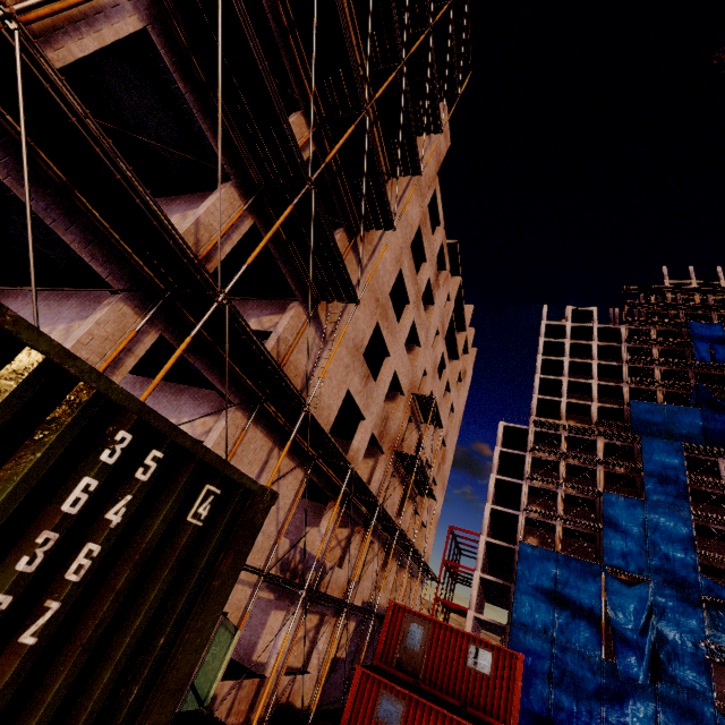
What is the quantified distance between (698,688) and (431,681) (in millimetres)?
33152

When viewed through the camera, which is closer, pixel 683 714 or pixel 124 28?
pixel 124 28

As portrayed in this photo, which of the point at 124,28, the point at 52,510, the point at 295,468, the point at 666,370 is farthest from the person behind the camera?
the point at 666,370

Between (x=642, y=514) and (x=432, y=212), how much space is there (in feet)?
131

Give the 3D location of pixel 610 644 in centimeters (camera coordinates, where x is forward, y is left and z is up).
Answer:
(3834, -2618, -2978)

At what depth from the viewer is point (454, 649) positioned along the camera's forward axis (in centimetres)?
1608

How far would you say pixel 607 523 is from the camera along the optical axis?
39.9m

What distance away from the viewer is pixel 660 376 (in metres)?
56.1

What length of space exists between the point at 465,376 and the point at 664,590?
27.9 metres

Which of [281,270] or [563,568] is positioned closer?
[281,270]

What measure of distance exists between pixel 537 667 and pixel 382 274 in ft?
133

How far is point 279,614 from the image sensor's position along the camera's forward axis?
17.6 metres

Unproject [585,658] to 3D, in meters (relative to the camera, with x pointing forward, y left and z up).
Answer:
(34.03, -20.90, -27.81)

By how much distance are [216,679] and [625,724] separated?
136 ft

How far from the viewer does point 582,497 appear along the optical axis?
44031mm

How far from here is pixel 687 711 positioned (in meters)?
30.4

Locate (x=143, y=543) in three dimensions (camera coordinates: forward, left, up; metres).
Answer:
(2.01, 1.21, -1.00)

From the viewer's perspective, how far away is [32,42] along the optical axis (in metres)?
4.00

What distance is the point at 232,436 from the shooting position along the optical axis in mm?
9781

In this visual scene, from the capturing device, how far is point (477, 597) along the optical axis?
43.9m

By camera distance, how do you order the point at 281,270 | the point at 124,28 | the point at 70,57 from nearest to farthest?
the point at 70,57 → the point at 124,28 → the point at 281,270

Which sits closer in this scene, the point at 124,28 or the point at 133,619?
the point at 133,619

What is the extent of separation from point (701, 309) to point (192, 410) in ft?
252
